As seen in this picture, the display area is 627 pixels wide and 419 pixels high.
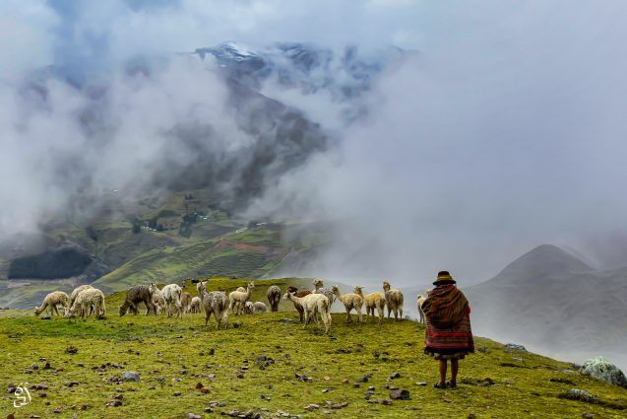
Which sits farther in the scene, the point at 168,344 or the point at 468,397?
the point at 168,344

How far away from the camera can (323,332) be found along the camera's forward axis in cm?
3303

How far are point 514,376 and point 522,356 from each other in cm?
990

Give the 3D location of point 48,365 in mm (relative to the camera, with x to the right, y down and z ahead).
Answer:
(-11067, 6500, 20062)

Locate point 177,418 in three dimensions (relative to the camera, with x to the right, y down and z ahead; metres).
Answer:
(-3.65, 5.61, 12.90)

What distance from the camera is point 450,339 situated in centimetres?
1728

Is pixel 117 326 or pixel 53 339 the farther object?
pixel 117 326

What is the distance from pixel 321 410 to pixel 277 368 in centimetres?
713

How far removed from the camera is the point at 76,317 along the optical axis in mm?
40531

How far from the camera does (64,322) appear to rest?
3541 cm

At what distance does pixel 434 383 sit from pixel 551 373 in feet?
30.7

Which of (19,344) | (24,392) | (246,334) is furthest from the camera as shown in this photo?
(246,334)

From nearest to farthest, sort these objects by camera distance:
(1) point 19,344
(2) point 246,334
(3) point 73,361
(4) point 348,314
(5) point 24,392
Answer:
1. (5) point 24,392
2. (3) point 73,361
3. (1) point 19,344
4. (2) point 246,334
5. (4) point 348,314

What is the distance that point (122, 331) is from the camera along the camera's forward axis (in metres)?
32.5

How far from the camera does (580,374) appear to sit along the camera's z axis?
25.8 m

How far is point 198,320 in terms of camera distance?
132 ft

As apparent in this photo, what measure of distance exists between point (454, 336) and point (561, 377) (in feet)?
33.2

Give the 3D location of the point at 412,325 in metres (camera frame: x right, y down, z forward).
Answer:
(7.64, 8.93, 36.91)

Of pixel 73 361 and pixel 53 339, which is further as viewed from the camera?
pixel 53 339

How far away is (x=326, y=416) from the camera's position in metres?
13.6

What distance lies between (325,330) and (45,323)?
20.8 m

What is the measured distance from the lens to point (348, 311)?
3816 centimetres

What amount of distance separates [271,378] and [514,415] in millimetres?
8943
